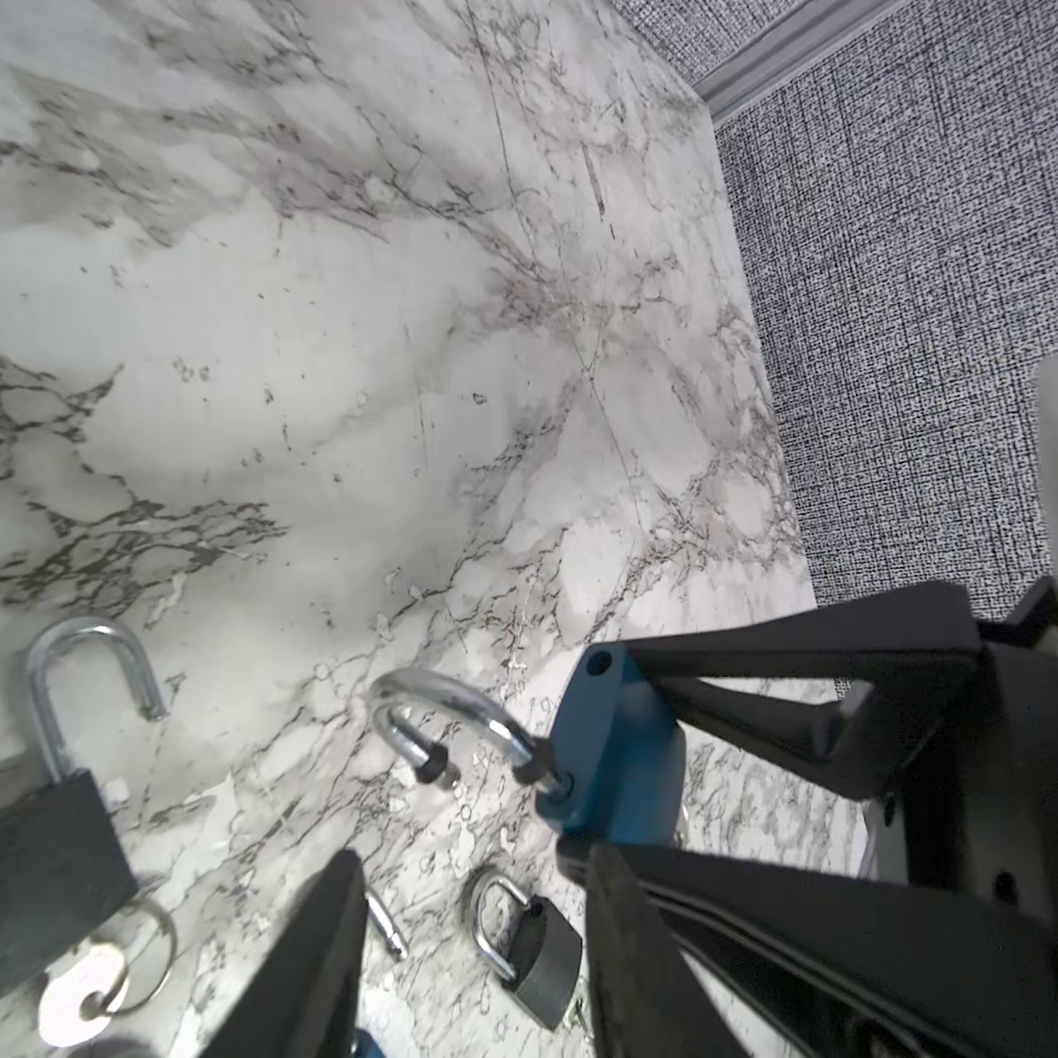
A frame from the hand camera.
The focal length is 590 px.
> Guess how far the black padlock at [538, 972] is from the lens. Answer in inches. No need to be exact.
~8 in.
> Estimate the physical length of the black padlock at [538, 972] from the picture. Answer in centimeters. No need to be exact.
~6 cm.
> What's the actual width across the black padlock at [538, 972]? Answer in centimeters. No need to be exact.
~3 cm.
